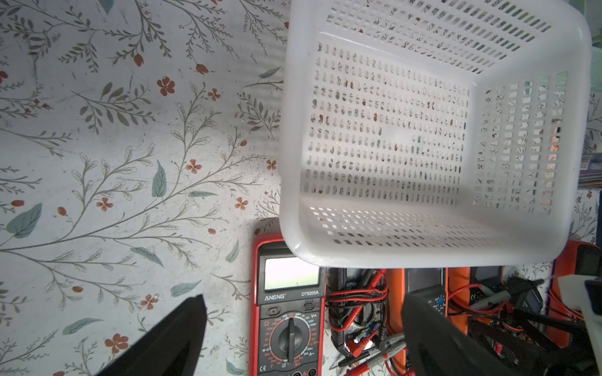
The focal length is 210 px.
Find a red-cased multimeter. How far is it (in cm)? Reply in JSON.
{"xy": [289, 282], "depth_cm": 23.3}
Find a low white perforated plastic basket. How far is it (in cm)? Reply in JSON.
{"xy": [437, 94], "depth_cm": 31.4}
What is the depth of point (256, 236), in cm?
24.9
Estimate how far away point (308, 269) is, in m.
0.239
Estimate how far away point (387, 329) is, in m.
0.275
